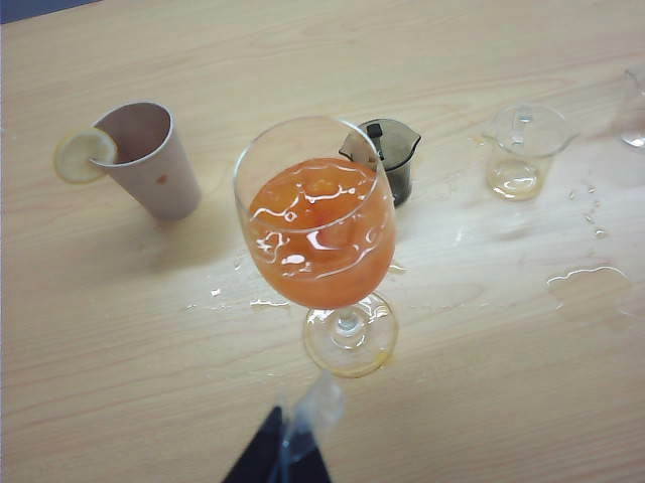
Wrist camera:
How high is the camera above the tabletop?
352 millimetres
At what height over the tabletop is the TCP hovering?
253 millimetres
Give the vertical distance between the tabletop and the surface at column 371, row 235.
170 millimetres
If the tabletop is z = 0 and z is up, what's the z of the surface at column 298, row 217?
171 millimetres
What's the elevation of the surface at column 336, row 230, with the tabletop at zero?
185 millimetres
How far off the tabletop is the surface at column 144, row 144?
60 millimetres
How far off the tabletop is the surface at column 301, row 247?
180 millimetres
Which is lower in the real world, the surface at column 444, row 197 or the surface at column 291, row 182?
the surface at column 444, row 197
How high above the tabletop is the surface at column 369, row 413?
0 millimetres
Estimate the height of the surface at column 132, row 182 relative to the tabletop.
71 millimetres
